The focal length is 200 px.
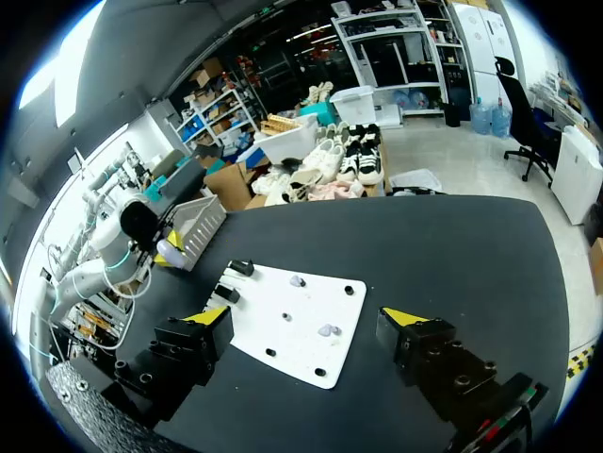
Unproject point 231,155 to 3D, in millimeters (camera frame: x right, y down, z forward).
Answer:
(-1365, -1499, 3254)

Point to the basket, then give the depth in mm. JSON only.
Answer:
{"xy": [200, 220], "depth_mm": 509}

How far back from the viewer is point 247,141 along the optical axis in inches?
126.28

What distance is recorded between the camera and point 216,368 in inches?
10.52

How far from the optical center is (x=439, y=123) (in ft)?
6.461

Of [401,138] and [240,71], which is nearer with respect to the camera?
[401,138]

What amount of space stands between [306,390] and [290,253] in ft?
0.808

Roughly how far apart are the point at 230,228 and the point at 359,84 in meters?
3.263

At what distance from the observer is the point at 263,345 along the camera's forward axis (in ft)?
0.867

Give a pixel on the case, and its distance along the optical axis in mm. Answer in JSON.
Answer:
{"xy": [171, 251], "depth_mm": 243}

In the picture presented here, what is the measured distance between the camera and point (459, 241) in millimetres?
249

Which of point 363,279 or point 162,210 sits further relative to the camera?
point 162,210

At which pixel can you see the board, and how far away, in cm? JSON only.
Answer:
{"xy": [311, 354], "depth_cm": 23.2}

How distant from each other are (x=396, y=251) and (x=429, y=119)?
3.027 metres

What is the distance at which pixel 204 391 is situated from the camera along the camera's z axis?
24.0 centimetres

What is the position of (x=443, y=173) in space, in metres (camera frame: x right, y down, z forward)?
(1.217, -0.564, 1.389)

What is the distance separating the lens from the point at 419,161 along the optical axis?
5.268ft

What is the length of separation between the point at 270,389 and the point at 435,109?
3211 millimetres

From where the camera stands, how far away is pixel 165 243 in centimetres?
24.7

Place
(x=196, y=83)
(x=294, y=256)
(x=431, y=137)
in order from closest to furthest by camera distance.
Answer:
1. (x=294, y=256)
2. (x=431, y=137)
3. (x=196, y=83)
